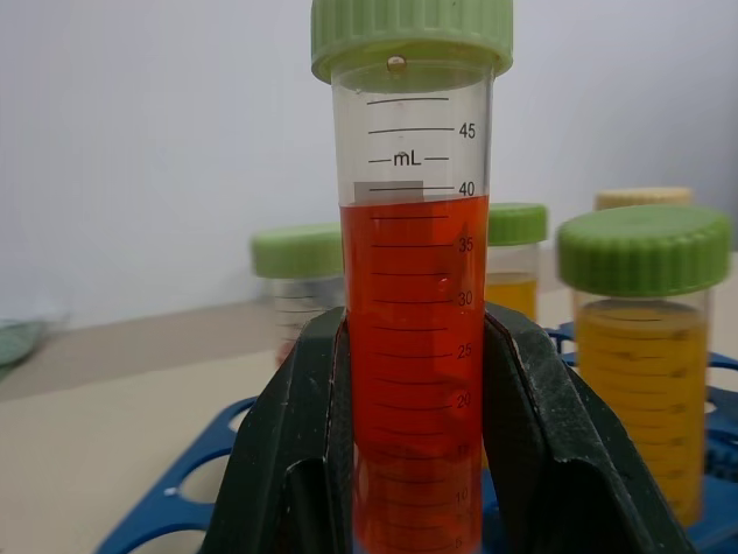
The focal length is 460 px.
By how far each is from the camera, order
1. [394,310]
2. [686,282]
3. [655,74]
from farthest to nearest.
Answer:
[655,74] > [686,282] > [394,310]

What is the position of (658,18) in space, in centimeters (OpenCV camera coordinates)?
(48.7, -43.7, 76.9)

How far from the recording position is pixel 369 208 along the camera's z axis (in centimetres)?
8.0

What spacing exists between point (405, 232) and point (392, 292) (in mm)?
11

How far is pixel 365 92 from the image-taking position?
75 millimetres

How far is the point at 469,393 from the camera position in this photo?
0.283 ft

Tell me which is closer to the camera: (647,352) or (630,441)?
(630,441)

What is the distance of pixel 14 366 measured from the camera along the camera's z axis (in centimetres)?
44.4

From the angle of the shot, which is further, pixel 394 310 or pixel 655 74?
pixel 655 74

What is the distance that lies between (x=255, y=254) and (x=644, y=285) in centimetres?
13.0

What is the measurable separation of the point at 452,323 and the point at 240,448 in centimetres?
4.1

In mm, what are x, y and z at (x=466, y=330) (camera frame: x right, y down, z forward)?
(18, 10, 83)

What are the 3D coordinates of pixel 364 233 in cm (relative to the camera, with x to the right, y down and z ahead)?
(-0.1, -0.8, 8.2)

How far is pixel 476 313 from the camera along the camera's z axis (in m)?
0.09

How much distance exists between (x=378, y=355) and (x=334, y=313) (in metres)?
0.01

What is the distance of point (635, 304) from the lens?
4.67 inches

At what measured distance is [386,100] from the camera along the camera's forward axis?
0.07m

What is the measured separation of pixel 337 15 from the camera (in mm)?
70

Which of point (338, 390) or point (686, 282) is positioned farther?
point (686, 282)

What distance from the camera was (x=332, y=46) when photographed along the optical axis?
0.237ft

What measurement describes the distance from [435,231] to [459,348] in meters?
0.02

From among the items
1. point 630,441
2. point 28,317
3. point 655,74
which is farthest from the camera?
point 655,74
